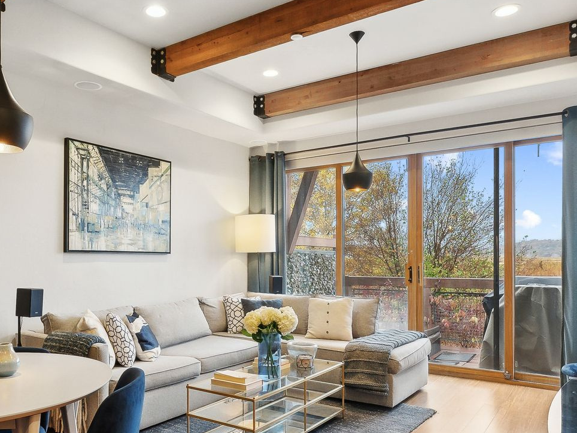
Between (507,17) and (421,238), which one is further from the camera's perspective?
(421,238)

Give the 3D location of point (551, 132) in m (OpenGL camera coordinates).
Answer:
(2.30, 0.73, -5.06)

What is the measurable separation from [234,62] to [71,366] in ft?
11.0

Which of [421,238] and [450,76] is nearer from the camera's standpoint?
[450,76]

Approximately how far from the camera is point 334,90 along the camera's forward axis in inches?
210

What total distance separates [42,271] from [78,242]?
1.31ft

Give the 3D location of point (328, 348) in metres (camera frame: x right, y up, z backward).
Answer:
(0.32, -1.17, -4.50)

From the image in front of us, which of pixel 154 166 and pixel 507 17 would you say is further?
pixel 154 166

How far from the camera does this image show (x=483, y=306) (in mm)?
5318

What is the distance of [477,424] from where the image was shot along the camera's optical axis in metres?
3.86

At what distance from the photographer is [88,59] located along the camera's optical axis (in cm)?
366

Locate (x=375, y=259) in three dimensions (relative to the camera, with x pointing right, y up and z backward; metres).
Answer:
(0.92, -0.49, -5.85)

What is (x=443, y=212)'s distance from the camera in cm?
553

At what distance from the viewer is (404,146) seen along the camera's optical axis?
5.70m

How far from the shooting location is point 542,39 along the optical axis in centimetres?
437

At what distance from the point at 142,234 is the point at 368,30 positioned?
2.59 meters

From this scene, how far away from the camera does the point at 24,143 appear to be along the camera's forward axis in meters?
1.96

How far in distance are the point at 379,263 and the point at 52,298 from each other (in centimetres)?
348

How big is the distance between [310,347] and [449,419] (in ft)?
3.77

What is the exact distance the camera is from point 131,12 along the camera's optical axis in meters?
3.63

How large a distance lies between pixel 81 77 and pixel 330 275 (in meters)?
3.56
